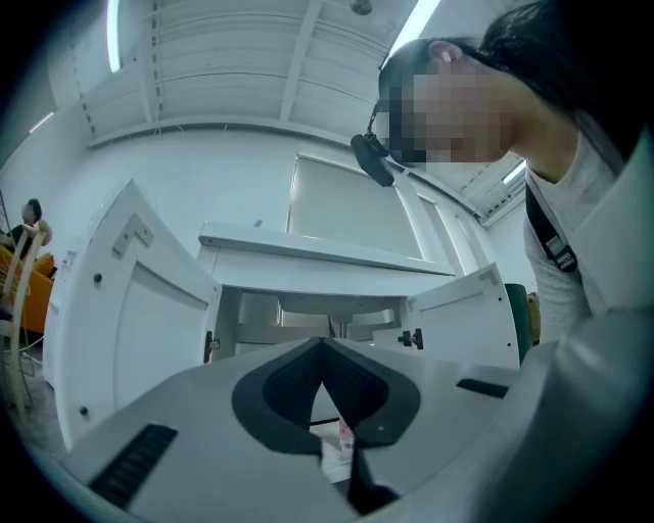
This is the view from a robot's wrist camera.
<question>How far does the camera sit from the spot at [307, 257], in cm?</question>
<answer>About 40.6 centimeters.</answer>
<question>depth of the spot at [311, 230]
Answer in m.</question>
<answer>About 1.284 meters.</answer>
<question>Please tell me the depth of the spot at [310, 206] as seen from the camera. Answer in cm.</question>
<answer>About 140.3 centimeters.</answer>
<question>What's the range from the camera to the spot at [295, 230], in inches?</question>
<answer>About 48.6 inches.</answer>
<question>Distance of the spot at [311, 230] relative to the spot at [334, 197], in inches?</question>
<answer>About 22.2 inches.</answer>
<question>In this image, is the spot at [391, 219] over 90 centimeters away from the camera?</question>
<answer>Yep.</answer>
